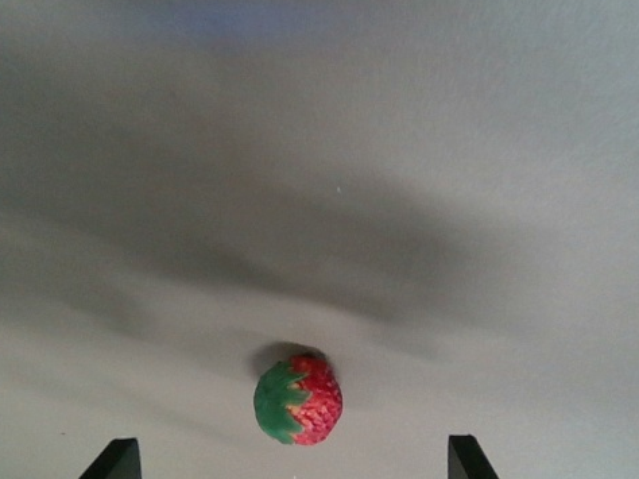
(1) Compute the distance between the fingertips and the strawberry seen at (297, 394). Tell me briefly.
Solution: roughly 2.8 centimetres
